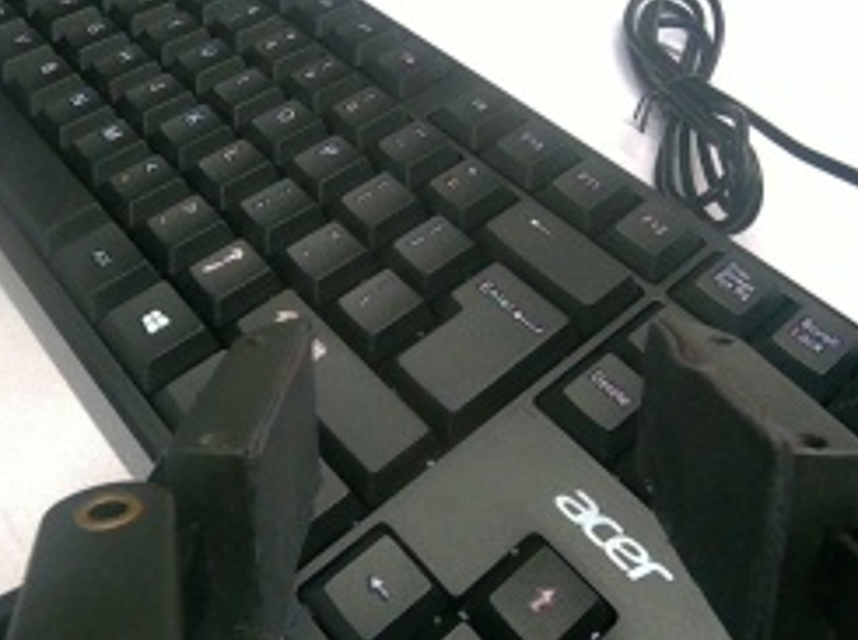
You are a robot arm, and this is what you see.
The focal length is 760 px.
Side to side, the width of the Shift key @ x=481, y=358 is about 0.020 m.
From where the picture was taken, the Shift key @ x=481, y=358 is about 0.150 m away.
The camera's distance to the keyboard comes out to 0.184 m.
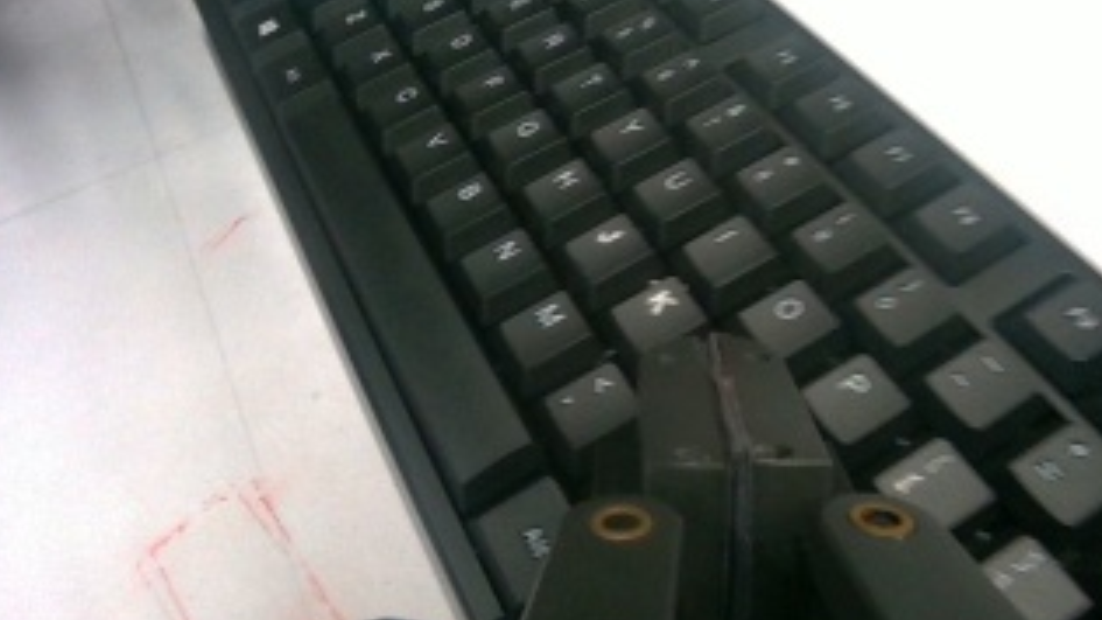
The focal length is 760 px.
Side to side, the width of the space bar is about 0.016 m.
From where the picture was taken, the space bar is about 0.136 m away.
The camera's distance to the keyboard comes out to 0.168 m.
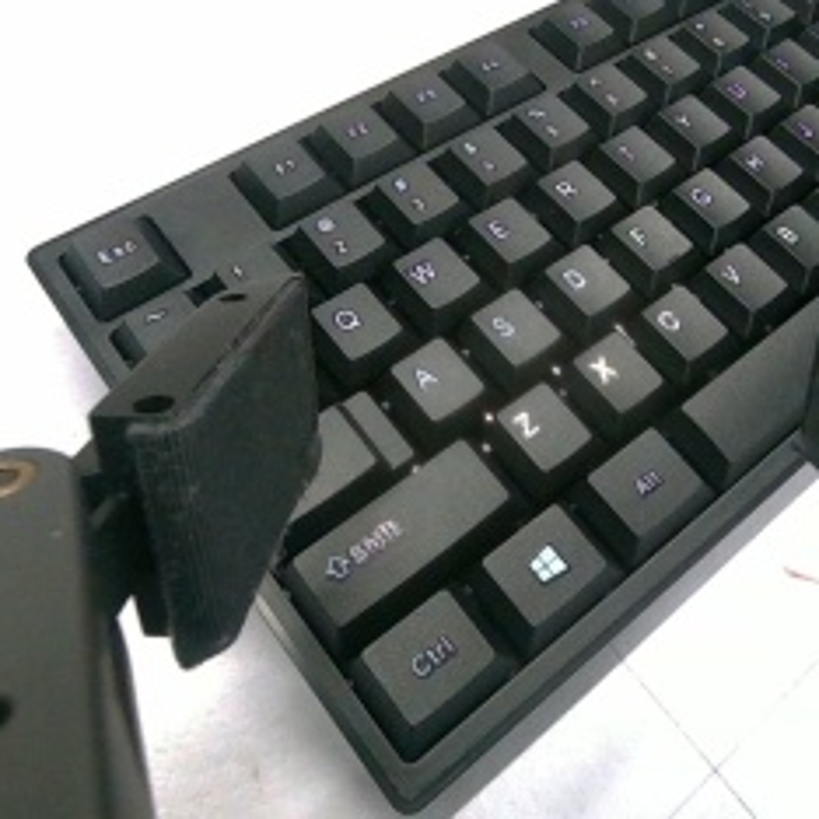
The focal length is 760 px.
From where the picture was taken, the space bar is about 0.144 m away.
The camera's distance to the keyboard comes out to 0.161 m.
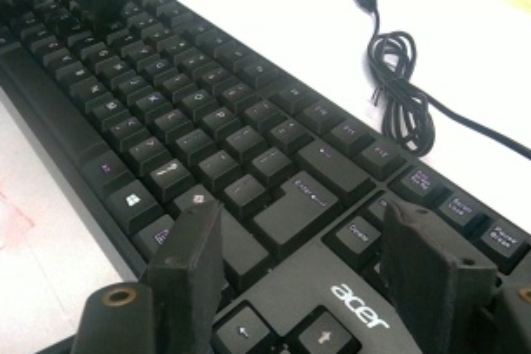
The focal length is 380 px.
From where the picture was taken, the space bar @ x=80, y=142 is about 0.178 m away.
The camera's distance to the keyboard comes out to 0.182 m.
